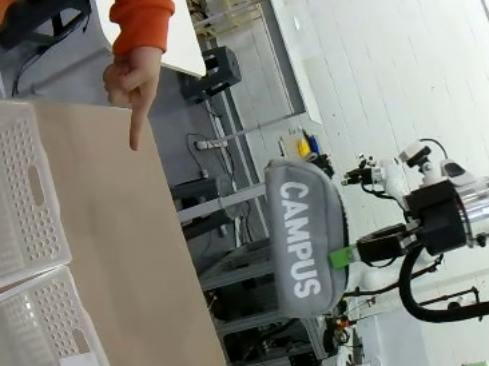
the distant pouch located at (299,255) physical width	102mm.
the distant pouch located at (299,255) length	206mm.
the distant pouch located at (299,255) depth from viewpoint	612mm.
